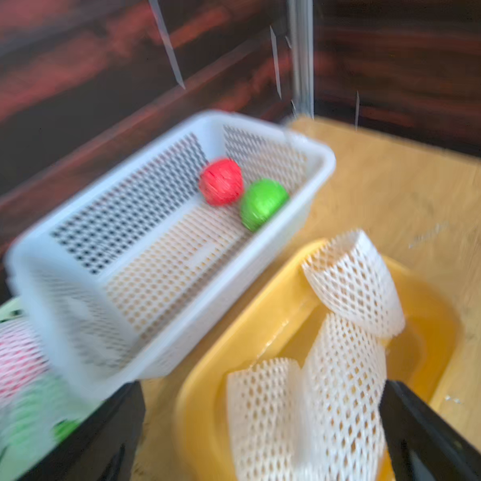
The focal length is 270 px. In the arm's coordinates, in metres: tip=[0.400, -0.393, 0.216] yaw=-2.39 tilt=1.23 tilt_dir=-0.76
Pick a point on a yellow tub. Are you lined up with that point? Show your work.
Yellow tub: pixel (275, 329)
Spot straight below the gripper: (289, 459)
Gap right in the picture ~ -0.007 m
Gap up in the picture ~ 0.114 m
Picture right, in the arm's axes = (cos(yaw), sin(yaw)) = (cos(-2.39), sin(-2.39)) = (-0.731, -0.683)
Picture up, in the arm's axes = (-sin(yaw), cos(yaw)) = (0.683, -0.731)
Move = gap right * picture right + gap up * picture up = -0.007 * (-0.731, -0.683) + 0.114 * (0.683, -0.731) = (0.083, -0.079) m
Target = tip + move = (0.400, -0.393) + (0.083, -0.079) = (0.483, -0.472) m
Distance to move = sqrt(0.083**2 + (-0.079)**2) = 0.115 m
Lined up (within 0.02 m)? 0.115 >= 0.02, so no
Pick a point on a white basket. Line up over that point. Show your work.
White basket: pixel (136, 264)
Spot straight below the gripper: (289, 459)
Gap right in the picture ~ -0.210 m
Gap up in the picture ~ 0.226 m
Picture right, in the arm's axes = (cos(yaw), sin(yaw)) = (cos(-2.39), sin(-2.39)) = (-0.731, -0.683)
Picture up, in the arm's axes = (-sin(yaw), cos(yaw)) = (0.683, -0.731)
Move = gap right * picture right + gap up * picture up = -0.210 * (-0.731, -0.683) + 0.226 * (0.683, -0.731) = (0.308, -0.022) m
Target = tip + move = (0.400, -0.393) + (0.308, -0.022) = (0.708, -0.415) m
Distance to move = sqrt(0.308**2 + (-0.022)**2) = 0.309 m
Already lined up (within 0.02 m)? 0.309 >= 0.02, so no
